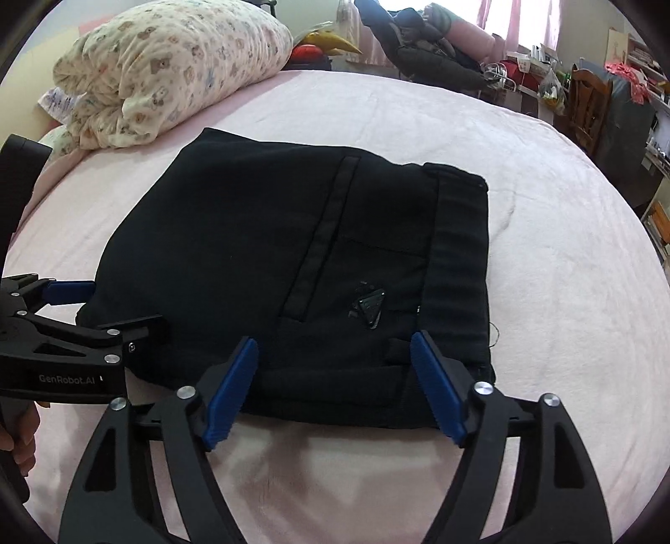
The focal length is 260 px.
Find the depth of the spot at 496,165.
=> That's 31.6 centimetres.
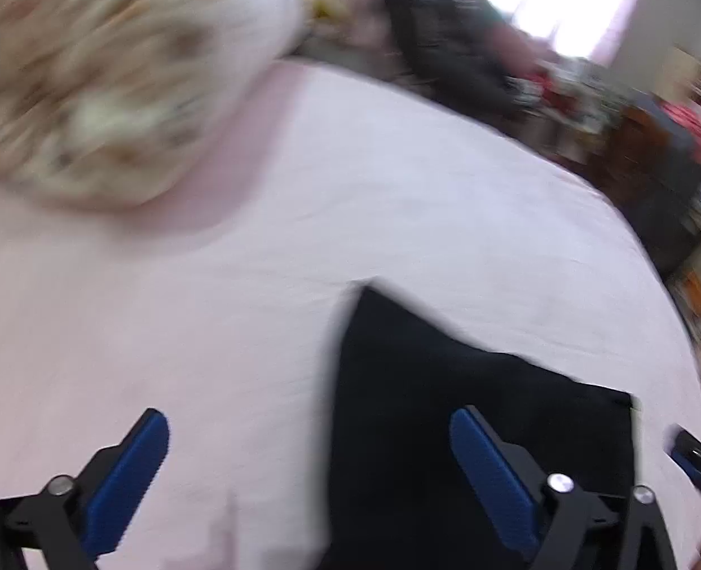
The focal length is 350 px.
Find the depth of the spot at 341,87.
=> That's 63.7 centimetres.
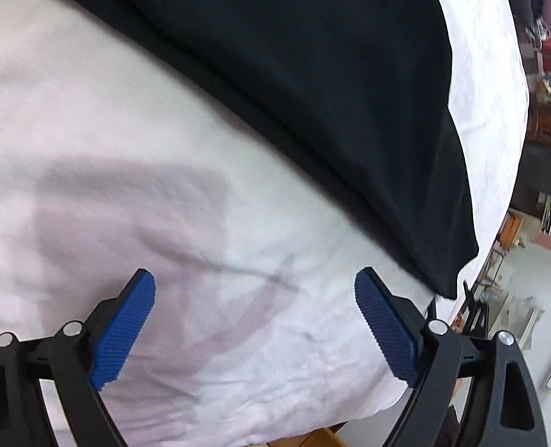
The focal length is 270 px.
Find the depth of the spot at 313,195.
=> That's 16.5 centimetres.
